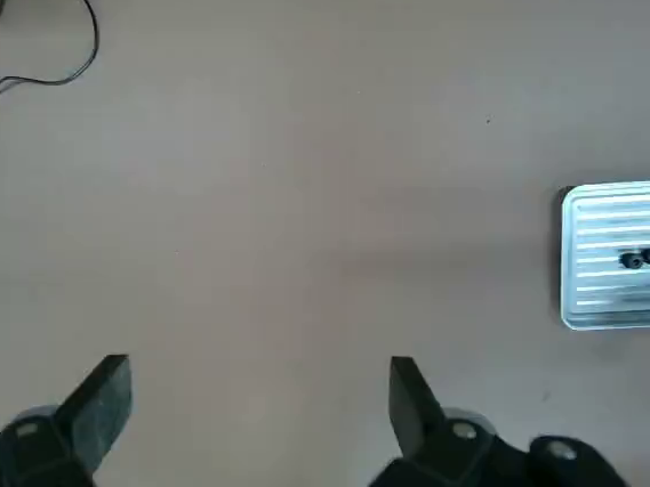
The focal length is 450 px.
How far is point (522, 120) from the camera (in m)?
0.576
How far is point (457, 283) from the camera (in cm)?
60.7
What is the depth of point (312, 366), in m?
0.627
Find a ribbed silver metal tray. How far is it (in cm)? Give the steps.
Position in the image: (606, 218)
Endpoints: (605, 184), (605, 327)
Size in pixels = 327 - 184 = 143 px
True size ≈ 19.7 cm
Distance from the camera = focal length · true size / size in pixels = 450 · 19.7 / 143 = 62.0 cm
